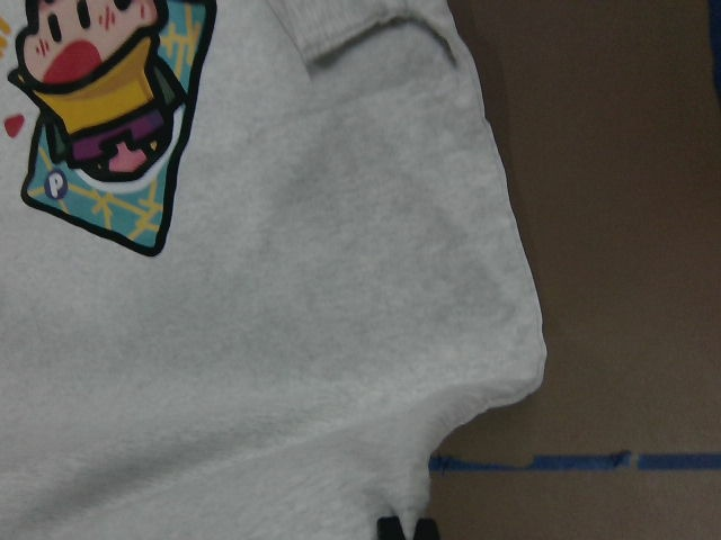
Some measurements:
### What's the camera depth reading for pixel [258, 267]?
From the viewpoint of this photo, pixel [258, 267] is 35.5 cm away.

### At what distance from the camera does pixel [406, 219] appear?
From the viewpoint of this photo, pixel [406, 219] is 31.9 cm away.

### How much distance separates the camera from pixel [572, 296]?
The picture puts pixel [572, 296] at a depth of 30.1 cm.

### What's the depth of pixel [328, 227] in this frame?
Pixel [328, 227] has a depth from the camera of 33.5 cm.

